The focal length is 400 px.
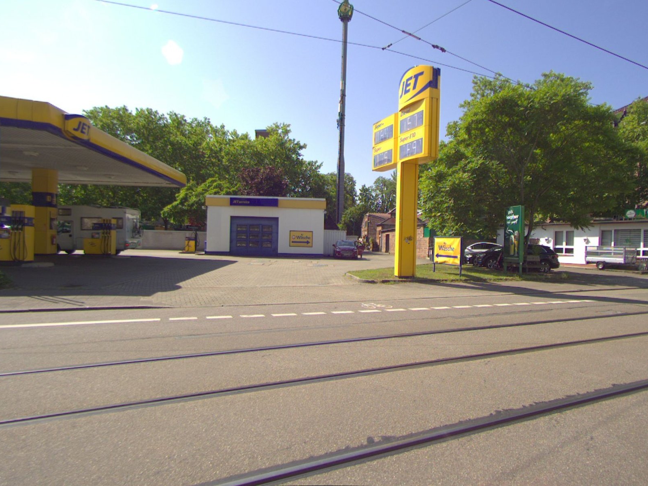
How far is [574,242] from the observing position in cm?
3056

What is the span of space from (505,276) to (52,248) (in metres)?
24.3

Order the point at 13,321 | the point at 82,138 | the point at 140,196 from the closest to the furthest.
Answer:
the point at 13,321, the point at 82,138, the point at 140,196

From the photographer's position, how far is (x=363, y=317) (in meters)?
8.11

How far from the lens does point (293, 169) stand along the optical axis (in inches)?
2098

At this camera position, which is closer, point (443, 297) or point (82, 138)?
point (443, 297)

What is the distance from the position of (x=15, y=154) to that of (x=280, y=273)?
14187mm

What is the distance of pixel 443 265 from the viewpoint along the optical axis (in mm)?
21299

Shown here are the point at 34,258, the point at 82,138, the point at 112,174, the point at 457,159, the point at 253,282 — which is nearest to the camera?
the point at 253,282

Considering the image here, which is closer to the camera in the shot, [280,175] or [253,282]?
[253,282]

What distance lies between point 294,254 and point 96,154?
16.0 metres

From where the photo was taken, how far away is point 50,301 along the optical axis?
29.4 feet

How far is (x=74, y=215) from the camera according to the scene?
24.1 metres

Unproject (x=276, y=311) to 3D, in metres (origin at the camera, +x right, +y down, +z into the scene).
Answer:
(-1.03, 1.42, 8.55)

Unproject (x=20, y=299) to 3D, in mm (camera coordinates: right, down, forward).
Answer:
(-6873, 1237, 9027)

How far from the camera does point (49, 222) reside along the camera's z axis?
2243cm

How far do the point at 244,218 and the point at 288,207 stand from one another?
3.56m

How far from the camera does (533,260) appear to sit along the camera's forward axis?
21393mm

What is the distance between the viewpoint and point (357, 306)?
957 cm

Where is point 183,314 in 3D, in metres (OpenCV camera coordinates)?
(-2.83, 1.37, 8.02)

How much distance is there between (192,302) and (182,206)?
35748mm

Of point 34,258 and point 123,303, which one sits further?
point 34,258

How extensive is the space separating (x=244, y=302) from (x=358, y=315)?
3.27 metres
